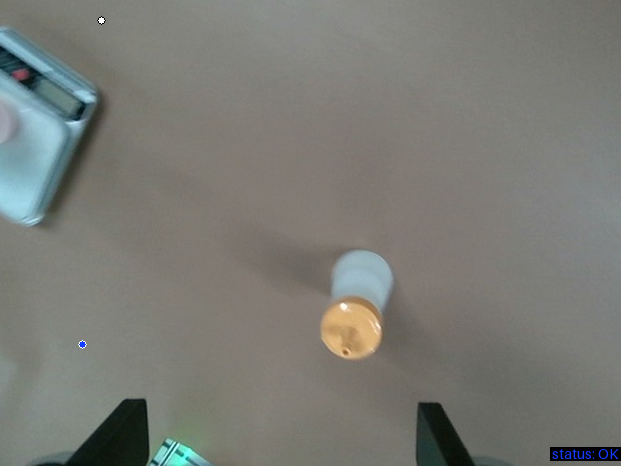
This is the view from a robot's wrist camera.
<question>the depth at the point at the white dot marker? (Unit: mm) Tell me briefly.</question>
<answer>About 541mm.</answer>
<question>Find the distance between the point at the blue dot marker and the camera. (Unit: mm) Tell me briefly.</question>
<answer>That's 641mm.</answer>
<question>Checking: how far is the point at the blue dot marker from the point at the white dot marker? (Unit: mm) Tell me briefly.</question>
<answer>422mm or so.</answer>
